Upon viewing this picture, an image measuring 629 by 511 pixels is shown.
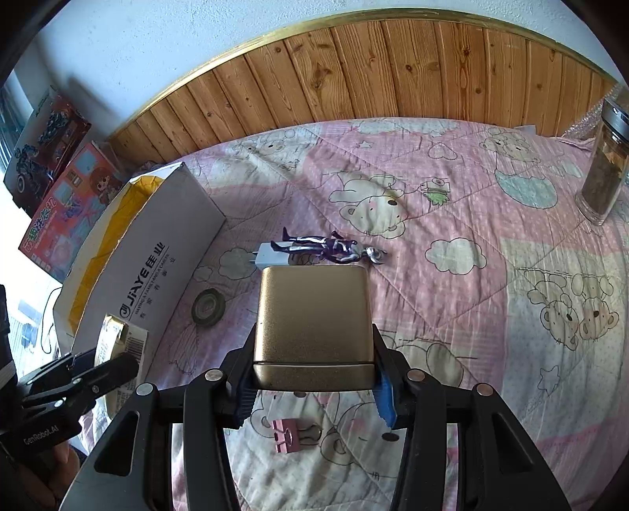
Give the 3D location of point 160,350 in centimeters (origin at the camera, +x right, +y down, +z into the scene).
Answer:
(-20.6, 11.2, 26.3)

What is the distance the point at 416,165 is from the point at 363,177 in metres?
0.080

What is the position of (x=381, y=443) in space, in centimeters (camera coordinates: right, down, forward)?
(5.3, 14.1, 15.0)

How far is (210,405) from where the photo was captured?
0.062 meters

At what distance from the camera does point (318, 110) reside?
16.93 inches

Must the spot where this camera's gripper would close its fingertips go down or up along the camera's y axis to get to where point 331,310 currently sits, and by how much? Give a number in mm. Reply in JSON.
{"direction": "up", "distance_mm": 20}

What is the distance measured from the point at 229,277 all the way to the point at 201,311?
56 mm

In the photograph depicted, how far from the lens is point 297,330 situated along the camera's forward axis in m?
0.089

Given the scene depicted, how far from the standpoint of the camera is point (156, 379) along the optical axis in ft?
0.784

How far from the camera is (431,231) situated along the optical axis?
240 millimetres

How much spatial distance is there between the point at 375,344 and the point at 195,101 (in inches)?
25.49

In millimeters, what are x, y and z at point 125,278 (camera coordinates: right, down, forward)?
(-217, 14, 216)

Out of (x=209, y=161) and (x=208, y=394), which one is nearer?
(x=208, y=394)

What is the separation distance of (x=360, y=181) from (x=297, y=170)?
117 mm

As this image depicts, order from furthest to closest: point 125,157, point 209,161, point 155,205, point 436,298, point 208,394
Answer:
point 125,157 > point 209,161 > point 155,205 > point 436,298 > point 208,394

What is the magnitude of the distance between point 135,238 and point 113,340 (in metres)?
0.153

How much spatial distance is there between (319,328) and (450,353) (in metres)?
0.150

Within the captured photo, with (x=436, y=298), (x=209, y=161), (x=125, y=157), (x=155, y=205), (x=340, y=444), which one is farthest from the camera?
(x=125, y=157)

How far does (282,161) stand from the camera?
0.408 metres

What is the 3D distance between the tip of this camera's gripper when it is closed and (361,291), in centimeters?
4.7

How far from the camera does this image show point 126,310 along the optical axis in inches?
8.61

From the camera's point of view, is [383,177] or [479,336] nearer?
[479,336]

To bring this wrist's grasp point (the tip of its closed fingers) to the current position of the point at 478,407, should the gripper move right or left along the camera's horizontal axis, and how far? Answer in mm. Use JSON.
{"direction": "right", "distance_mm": 52}

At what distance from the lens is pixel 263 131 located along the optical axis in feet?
1.654

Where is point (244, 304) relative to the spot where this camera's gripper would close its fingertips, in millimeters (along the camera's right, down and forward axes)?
(-80, 7, 133)

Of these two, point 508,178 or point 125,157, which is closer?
point 508,178

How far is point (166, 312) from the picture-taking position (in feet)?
0.912
